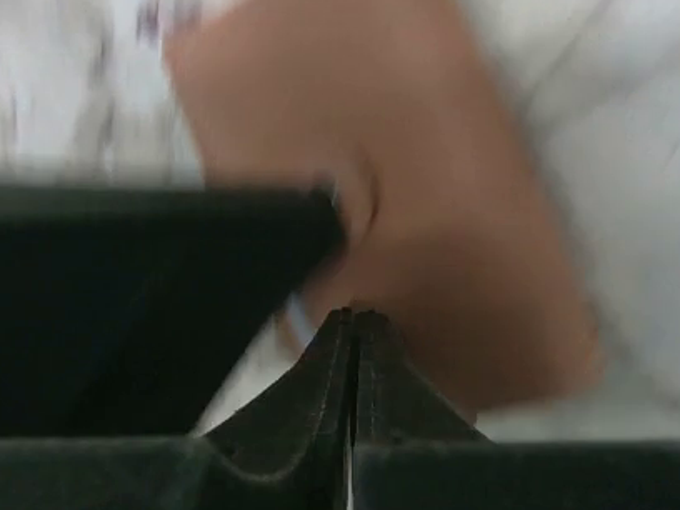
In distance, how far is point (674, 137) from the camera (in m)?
0.120

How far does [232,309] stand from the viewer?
13.1 centimetres

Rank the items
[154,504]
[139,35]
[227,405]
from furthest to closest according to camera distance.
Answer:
[227,405] > [139,35] > [154,504]

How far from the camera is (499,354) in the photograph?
0.145 metres

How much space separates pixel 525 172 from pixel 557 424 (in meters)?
0.062

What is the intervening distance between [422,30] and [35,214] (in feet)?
0.266

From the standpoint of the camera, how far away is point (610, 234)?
0.434 feet

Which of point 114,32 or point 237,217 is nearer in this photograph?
point 237,217

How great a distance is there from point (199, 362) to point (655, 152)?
0.098 metres

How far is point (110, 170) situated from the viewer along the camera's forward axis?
209mm

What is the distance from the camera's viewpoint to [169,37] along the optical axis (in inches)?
7.08

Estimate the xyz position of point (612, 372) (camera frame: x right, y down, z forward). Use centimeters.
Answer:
(6.1, 2.6, 14.1)

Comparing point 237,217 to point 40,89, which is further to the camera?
point 40,89

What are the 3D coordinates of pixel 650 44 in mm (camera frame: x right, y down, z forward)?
(58, -40, 117)

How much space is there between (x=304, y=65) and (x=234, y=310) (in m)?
0.057

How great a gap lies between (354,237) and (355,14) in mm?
48

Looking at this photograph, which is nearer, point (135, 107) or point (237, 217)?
point (237, 217)

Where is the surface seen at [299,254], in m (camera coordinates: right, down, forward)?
(-0.008, 0.000, 0.138)

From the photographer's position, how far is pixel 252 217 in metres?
0.128

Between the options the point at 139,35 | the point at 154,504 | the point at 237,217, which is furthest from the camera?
the point at 139,35

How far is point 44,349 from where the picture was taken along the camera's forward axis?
110 mm

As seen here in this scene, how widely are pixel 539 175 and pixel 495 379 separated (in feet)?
0.153

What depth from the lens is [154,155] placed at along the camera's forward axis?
0.197 metres
